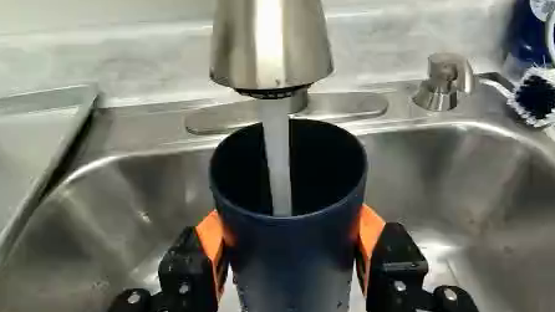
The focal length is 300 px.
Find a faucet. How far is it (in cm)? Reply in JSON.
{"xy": [444, 81], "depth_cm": 35.4}
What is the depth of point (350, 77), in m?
0.438
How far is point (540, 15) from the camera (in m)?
0.355
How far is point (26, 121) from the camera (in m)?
0.416
